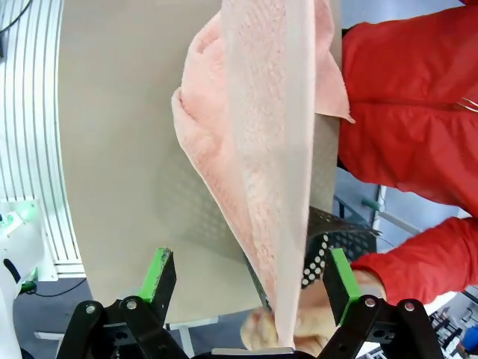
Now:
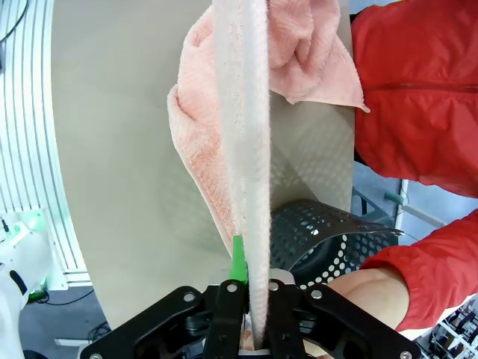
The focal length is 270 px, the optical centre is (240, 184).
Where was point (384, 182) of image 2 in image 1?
[362, 189]
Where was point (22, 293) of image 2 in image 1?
[15, 281]
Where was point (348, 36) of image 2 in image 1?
[338, 50]
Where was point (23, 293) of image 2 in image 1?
[17, 281]
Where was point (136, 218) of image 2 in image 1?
[133, 211]
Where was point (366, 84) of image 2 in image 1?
[352, 97]
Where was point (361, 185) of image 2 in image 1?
[340, 191]
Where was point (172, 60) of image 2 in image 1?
[176, 64]
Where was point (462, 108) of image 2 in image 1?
[439, 124]
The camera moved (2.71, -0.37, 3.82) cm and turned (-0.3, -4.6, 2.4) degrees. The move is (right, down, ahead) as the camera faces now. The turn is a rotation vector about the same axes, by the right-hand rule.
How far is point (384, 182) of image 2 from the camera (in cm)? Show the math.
Same point in image 1: (362, 189)
Lens distortion: too large to triangulate
Depth by eye ≈ 172.6 cm
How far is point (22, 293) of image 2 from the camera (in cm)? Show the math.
Same point in image 1: (15, 281)
Lens distortion: too large to triangulate
Depth by eye ≈ 40.1 cm
